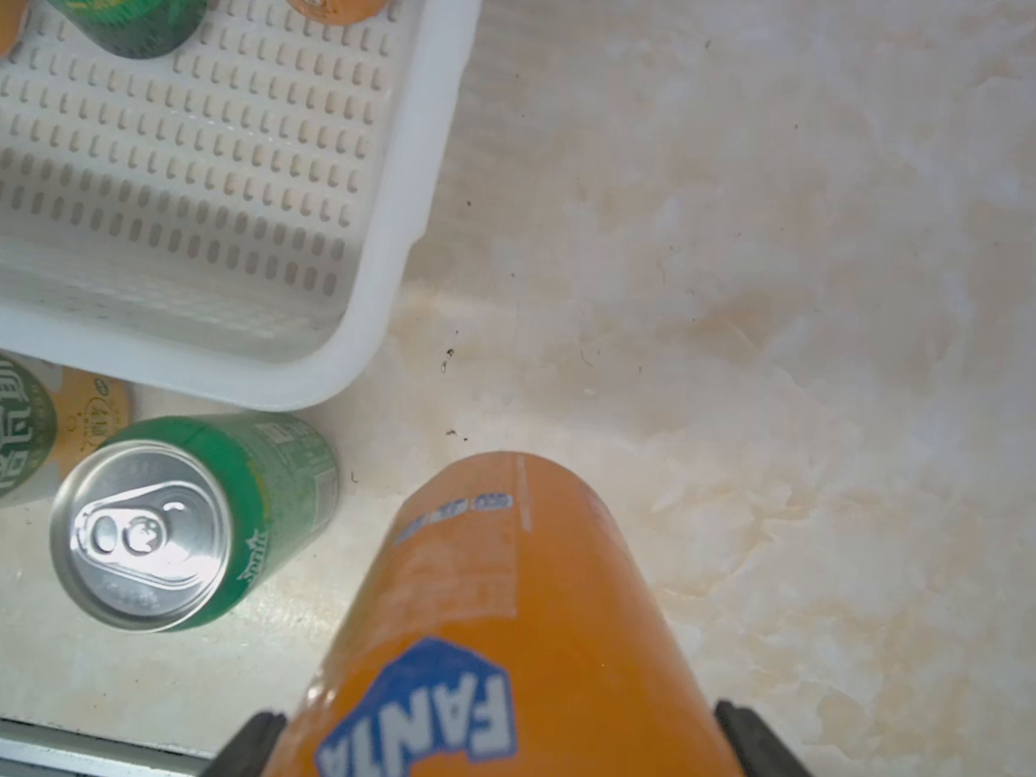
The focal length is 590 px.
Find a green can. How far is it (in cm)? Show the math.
Location: (188, 509)
Endpoints: (124, 430), (255, 586)
Apparent size = sqrt((255 - 124)^2 + (586 - 430)^2) = 204 px
Physical size ≈ 5.9 cm
Depth = focal length * physical size / apparent size = 590 * 5.9 / 204 = 17.1 cm
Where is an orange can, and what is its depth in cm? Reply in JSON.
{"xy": [500, 734], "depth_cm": 6.2}
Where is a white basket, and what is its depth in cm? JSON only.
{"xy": [164, 221], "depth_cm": 28.4}
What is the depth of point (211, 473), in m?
0.18
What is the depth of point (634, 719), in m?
0.07
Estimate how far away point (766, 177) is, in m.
0.29
